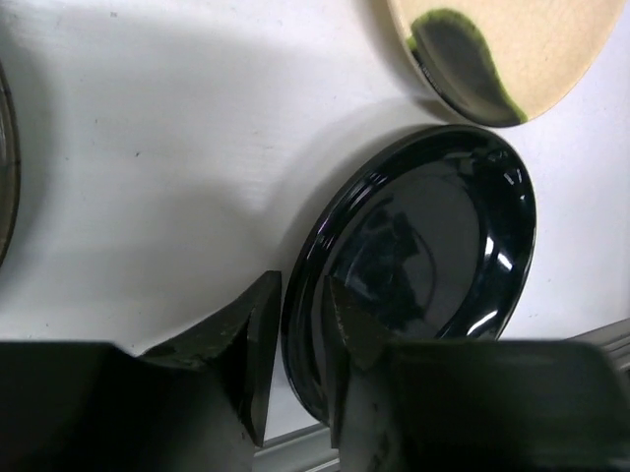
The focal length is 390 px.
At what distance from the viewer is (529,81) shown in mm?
181

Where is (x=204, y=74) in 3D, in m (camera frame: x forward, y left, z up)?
(0.115, 0.033, 0.049)

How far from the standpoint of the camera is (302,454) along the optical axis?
8.04 inches

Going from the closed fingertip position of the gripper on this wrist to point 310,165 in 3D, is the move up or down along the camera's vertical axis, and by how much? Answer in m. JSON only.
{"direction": "up", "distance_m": 0.044}

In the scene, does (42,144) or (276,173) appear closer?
(42,144)

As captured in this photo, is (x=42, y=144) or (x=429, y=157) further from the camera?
(x=429, y=157)

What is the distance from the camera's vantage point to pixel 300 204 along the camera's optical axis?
0.147 metres

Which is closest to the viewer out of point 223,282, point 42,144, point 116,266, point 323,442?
point 42,144

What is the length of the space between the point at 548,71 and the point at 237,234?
6.66 inches

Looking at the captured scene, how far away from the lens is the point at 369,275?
164 millimetres

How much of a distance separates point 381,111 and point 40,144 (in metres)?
0.113

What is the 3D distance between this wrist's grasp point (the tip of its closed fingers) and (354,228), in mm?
30

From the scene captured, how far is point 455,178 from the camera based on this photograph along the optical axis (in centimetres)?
16.8

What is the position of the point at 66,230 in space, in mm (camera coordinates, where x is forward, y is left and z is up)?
(110, 72, 3)

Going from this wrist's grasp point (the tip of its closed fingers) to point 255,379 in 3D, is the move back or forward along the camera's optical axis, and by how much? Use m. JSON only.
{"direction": "back", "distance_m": 0.052}

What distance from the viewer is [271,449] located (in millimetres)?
189

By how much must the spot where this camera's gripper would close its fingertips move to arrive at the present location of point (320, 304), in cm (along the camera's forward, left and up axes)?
(0.0, -0.8, -0.8)

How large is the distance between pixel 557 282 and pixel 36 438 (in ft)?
1.047

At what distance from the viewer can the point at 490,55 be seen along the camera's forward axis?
167 millimetres

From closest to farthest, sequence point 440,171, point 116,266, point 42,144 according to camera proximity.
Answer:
1. point 42,144
2. point 116,266
3. point 440,171

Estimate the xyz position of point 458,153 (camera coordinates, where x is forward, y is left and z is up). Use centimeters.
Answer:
(16.1, -6.0, 3.6)

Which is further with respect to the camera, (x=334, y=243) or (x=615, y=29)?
(x=615, y=29)

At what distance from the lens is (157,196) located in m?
0.120

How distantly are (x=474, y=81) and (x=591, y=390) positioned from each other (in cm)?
15.7

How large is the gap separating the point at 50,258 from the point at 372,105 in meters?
0.120

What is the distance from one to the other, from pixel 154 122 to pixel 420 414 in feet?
0.360

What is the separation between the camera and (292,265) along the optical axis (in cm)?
15.4
